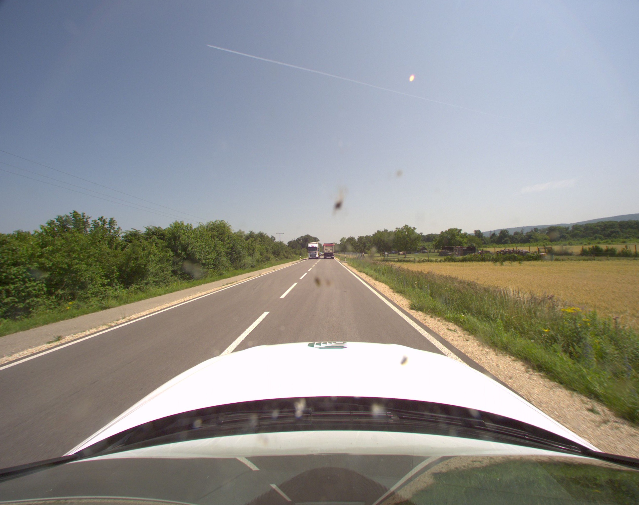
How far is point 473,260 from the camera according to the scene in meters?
33.3

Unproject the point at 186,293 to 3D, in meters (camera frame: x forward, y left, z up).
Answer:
(12.18, 7.03, -2.12)

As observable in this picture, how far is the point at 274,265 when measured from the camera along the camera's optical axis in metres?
37.9

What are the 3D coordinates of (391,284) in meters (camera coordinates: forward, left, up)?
(10.99, -3.09, -1.50)

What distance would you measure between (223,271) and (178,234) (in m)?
5.88

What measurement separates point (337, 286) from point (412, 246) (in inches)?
2269

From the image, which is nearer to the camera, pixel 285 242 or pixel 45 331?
pixel 45 331

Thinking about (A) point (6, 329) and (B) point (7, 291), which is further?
(B) point (7, 291)

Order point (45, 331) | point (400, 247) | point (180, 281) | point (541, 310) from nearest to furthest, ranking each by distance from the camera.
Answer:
point (541, 310) → point (45, 331) → point (180, 281) → point (400, 247)

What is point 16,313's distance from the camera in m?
7.43

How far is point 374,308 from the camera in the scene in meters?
6.49

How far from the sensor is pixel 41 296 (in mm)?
8184

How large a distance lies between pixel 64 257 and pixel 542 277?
23204 mm

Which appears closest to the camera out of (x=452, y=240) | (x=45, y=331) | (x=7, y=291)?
(x=45, y=331)

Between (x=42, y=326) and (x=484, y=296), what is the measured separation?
40.0 ft

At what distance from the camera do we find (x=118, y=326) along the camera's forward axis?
5658 mm

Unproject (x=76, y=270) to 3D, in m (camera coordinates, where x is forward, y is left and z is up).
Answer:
(9.13, 9.44, -0.73)

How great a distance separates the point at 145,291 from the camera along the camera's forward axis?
39.4 feet

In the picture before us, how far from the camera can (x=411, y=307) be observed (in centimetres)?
662

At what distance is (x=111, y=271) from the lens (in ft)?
36.2

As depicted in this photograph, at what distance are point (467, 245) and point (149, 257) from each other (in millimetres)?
77770

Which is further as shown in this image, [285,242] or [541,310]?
[285,242]

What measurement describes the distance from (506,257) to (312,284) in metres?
31.4
